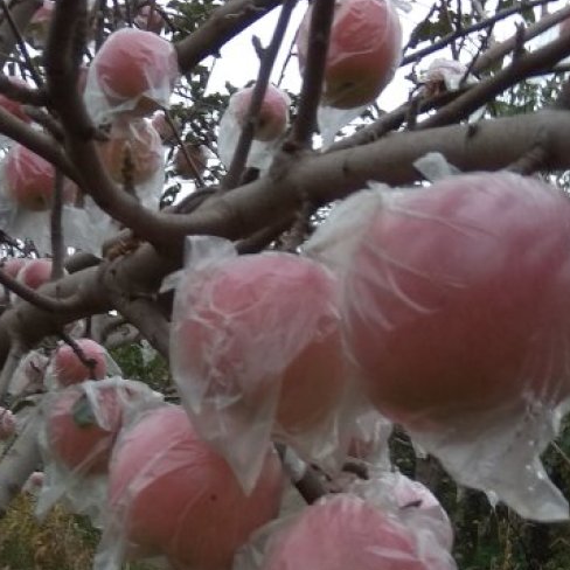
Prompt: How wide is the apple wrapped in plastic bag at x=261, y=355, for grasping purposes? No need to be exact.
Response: Looks like 7 cm.

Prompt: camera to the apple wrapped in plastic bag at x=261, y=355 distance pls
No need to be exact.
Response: Roughly 64 cm.

